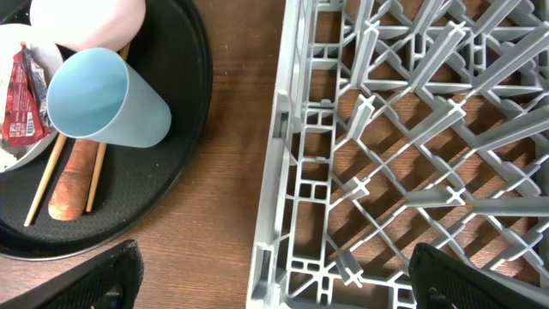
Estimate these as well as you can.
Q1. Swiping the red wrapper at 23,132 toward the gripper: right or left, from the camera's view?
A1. right

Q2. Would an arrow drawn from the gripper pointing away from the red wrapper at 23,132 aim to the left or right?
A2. right

